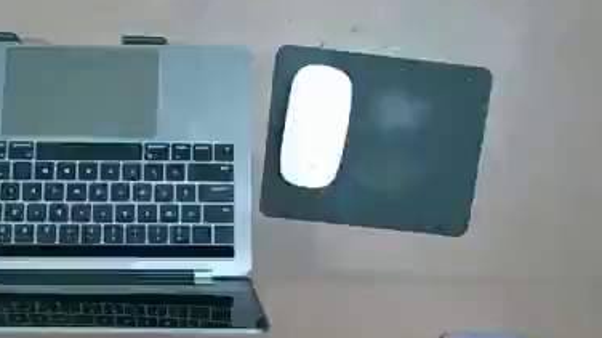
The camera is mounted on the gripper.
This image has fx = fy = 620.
Q1. Is the white mouse's center x pixel coordinate less than the silver laptop's?
A1. no

Q2. To put the silver laptop at the image centre by turning the camera, should the camera turn right or left?
A2. left

